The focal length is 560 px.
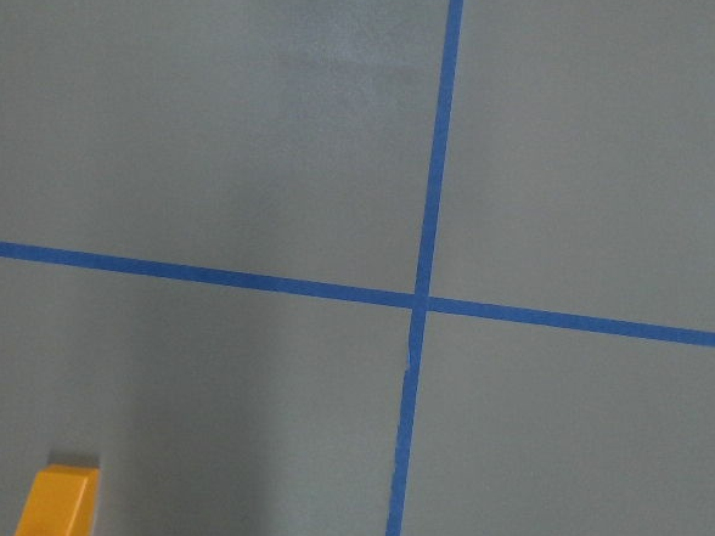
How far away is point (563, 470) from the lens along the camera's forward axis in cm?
38.4

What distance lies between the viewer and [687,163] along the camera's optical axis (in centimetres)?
40.7

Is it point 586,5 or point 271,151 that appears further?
point 586,5

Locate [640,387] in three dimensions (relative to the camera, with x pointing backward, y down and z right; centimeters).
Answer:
(-39.3, 8.3, 19.6)

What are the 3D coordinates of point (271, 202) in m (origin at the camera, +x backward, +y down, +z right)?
(-0.383, -0.045, -0.059)

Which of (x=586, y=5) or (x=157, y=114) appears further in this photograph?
(x=586, y=5)

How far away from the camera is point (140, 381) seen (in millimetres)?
368

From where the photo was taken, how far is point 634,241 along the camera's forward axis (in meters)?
0.400

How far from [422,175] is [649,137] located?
0.167 meters

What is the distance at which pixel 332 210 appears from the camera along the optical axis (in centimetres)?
38.6

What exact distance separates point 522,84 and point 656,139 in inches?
4.10

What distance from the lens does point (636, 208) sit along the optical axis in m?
0.402

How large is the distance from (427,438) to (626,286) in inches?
6.91

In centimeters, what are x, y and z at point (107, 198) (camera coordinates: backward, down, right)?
(-37.5, -4.7, -16.8)

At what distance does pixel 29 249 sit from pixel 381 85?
26.2 cm

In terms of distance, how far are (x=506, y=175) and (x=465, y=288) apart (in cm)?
8.5

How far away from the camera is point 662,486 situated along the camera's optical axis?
38.9cm

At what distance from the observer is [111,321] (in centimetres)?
36.9

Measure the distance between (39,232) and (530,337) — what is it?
0.339 meters

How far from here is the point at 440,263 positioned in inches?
15.30
